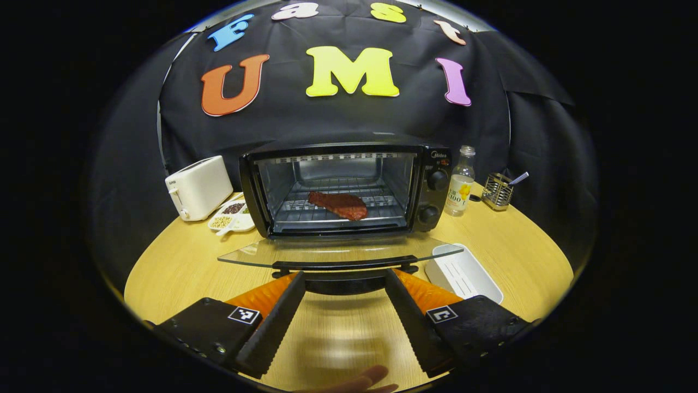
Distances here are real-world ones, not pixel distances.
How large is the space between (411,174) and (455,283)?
0.621 feet

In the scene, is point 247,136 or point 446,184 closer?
point 446,184

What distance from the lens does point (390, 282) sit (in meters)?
0.125

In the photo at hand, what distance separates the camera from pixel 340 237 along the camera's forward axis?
297 millimetres

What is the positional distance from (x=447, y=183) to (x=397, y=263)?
6.70 inches

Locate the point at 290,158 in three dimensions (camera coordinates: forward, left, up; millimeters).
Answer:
(229, 78, 66)

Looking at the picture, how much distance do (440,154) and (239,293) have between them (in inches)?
15.43

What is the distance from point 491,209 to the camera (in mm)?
374

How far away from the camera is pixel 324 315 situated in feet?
0.581

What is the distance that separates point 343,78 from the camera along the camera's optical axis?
47.5 cm

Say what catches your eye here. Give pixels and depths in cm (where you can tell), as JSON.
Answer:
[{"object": "small bottle", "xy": [459, 183], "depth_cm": 32.4}, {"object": "round wooden table", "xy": [174, 262]}, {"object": "white toaster", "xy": [199, 186], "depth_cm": 34.7}, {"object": "black electric oven", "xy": [433, 163], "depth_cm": 22.8}, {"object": "white tray", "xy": [463, 272], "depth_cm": 21.1}, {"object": "glass door", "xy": [338, 252]}]

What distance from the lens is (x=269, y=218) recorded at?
0.281 meters

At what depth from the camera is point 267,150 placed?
22.2 cm

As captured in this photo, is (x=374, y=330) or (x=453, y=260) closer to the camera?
(x=374, y=330)

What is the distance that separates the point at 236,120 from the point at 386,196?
594 mm

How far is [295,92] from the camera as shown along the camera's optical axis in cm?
47.9

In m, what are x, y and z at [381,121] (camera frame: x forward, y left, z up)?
(0.549, -0.124, 0.311)

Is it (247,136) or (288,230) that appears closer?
(288,230)
